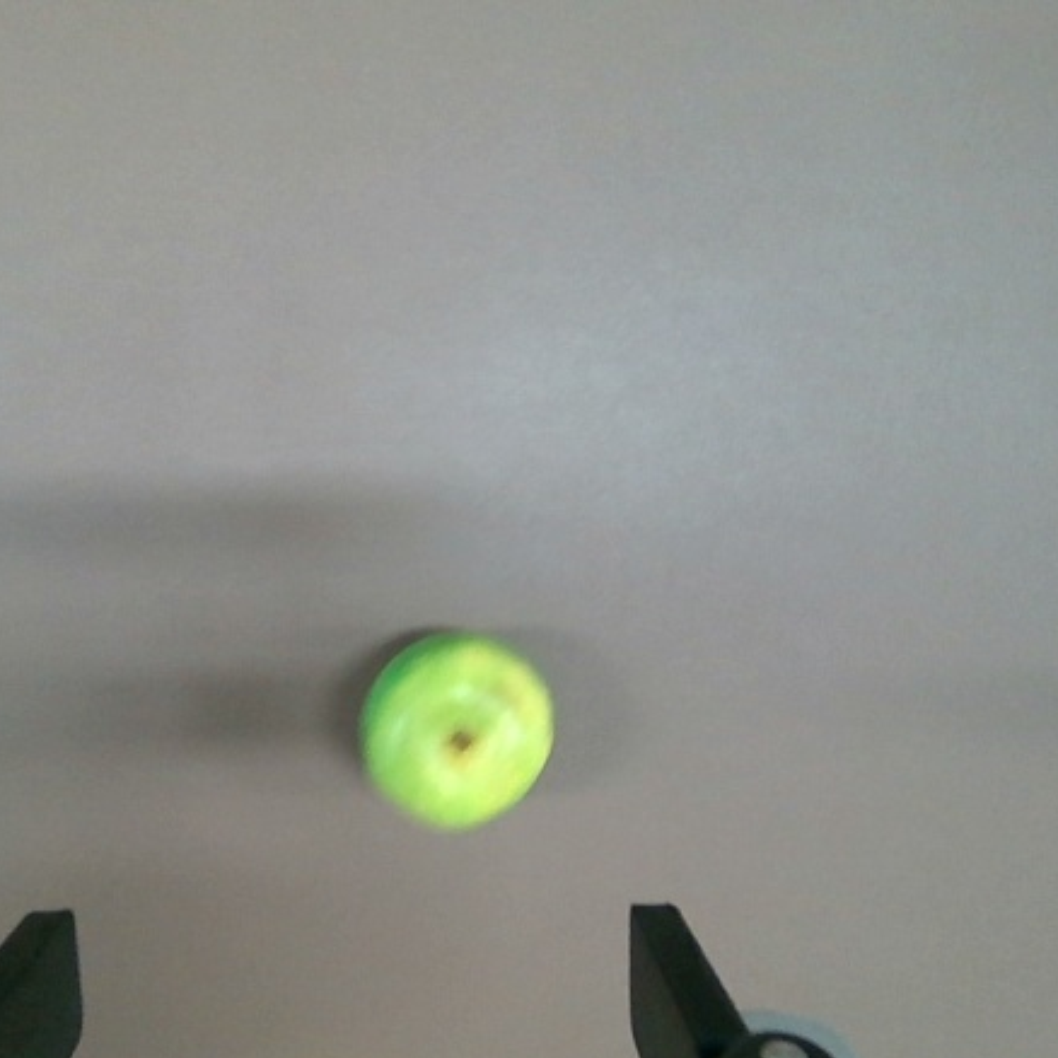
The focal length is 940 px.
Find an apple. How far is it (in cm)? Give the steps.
Location: (455, 711)
Opposite edges: (389, 796), (526, 659)
Span in pixels = √((526 - 389)² + (796 - 659)²) = 194 px
Physical span ≈ 8.3 cm
Depth = focal length × physical span / span in pixels = 940 × 8.3 / 194 = 40.2 cm
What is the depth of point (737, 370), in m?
0.414
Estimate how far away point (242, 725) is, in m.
0.448
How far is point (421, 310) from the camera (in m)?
0.415
